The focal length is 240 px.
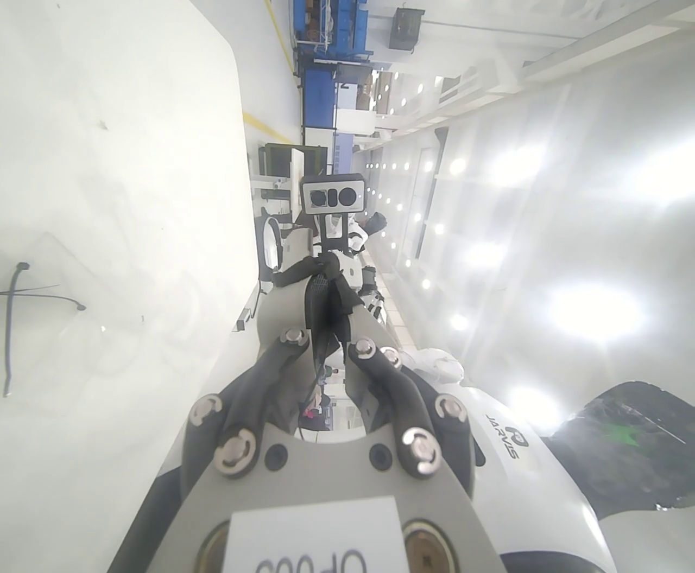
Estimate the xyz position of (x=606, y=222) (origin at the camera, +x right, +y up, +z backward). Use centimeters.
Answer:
(361.4, 83.3, -321.4)

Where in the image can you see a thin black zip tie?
(80, 307)

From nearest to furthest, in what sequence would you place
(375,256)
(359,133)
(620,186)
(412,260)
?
(620,186) → (359,133) → (412,260) → (375,256)

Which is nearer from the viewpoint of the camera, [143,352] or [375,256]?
[143,352]

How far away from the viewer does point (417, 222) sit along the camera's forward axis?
6431 mm

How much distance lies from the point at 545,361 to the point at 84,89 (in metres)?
5.197

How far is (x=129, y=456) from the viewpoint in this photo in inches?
11.08

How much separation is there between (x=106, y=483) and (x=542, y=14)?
6.553m

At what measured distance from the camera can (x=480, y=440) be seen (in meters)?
0.394

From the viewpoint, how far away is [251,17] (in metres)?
2.414

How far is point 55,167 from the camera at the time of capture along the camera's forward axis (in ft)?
0.649

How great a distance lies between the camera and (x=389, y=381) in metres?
0.078

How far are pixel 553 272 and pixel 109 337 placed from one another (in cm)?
500.1

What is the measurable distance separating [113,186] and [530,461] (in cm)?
66.5

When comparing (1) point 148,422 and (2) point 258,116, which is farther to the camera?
(2) point 258,116

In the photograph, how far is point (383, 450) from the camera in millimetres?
63

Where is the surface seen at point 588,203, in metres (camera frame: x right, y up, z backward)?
(3.556, 1.143, -3.386)

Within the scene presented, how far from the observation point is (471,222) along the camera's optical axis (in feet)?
16.520
